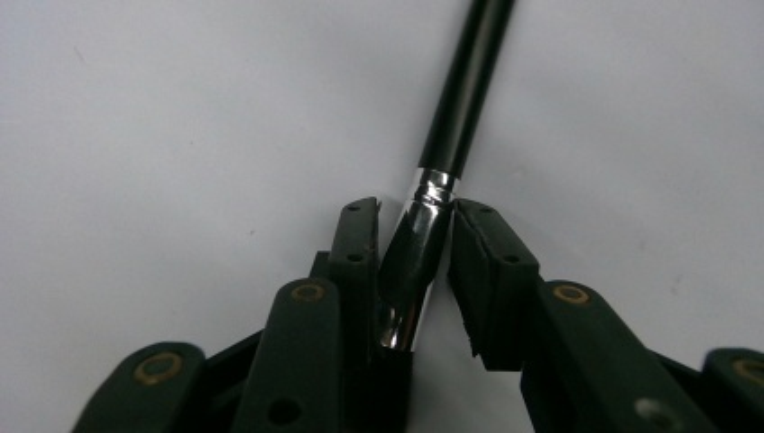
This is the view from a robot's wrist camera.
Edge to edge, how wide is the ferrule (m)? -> 0.012 meters.
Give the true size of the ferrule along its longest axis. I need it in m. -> 0.041 meters.
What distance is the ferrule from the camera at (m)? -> 0.090 meters.
